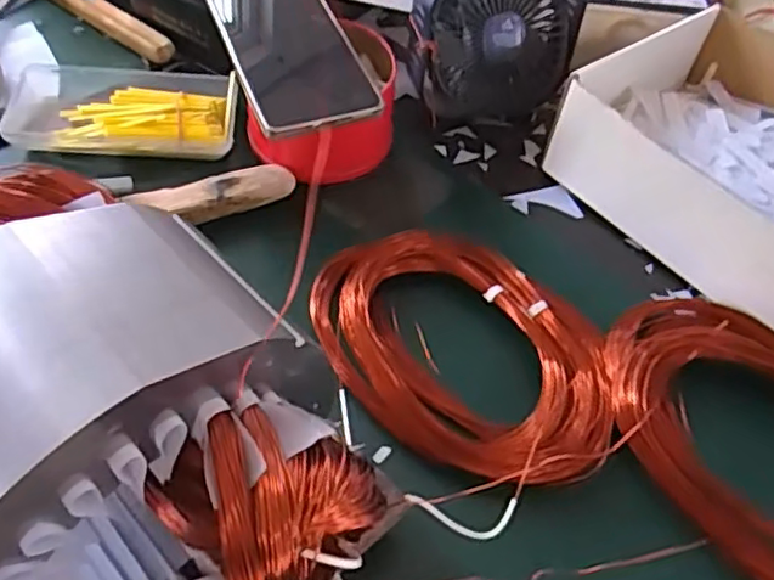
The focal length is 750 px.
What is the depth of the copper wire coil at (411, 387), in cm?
41.9
